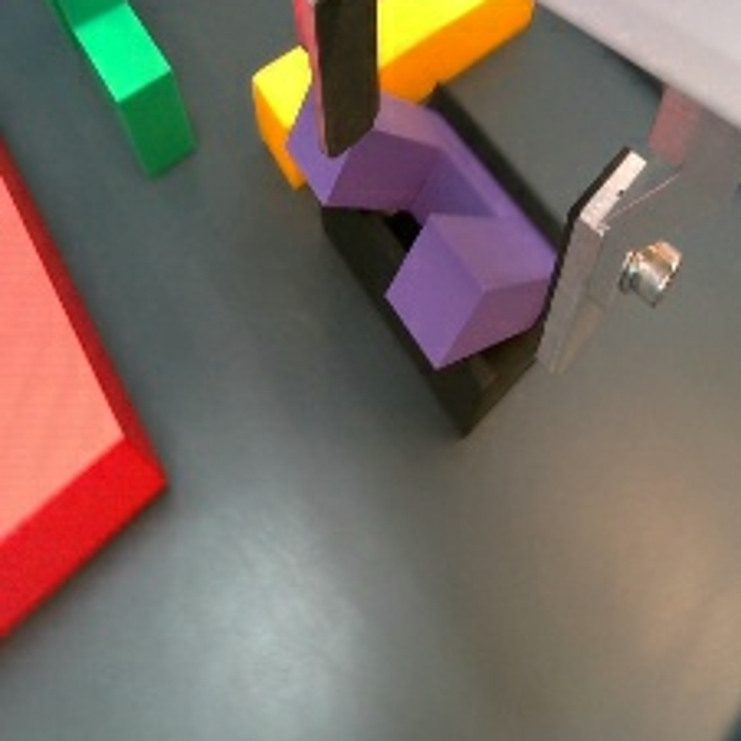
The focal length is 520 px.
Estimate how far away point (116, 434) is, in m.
0.188
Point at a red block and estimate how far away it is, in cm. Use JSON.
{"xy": [77, 463], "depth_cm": 18.3}
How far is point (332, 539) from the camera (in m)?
0.233
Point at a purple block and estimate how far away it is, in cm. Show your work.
Location: (388, 168)
Edges: (289, 149), (437, 154)
Span in the image = √((437 − 289)² + (154 − 149)²) = 148 px
Physical span ≈ 7.0 cm
Depth = focal length × physical span ÷ span in the image = 520 × 7.0 ÷ 148 = 24.6 cm
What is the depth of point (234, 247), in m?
0.284
